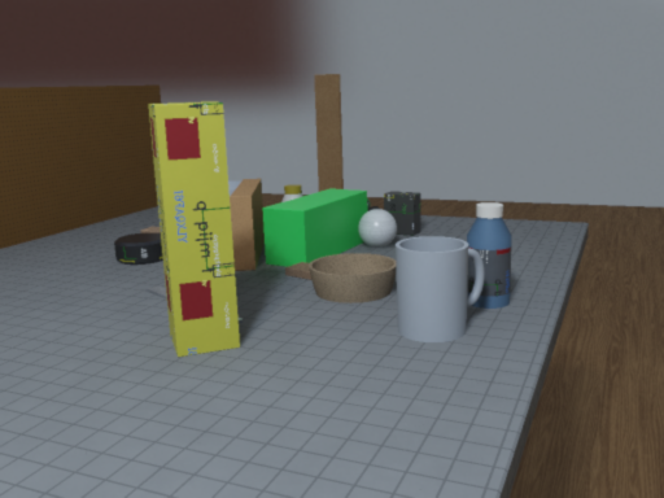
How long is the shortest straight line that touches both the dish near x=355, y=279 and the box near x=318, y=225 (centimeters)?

8 cm.

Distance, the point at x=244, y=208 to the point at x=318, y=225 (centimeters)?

11 cm.

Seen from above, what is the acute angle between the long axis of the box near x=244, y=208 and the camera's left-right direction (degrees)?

89 deg.

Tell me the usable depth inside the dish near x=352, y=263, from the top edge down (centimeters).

3 cm.

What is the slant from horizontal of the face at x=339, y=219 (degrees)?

90 deg.

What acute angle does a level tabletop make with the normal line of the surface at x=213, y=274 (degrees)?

0 deg.

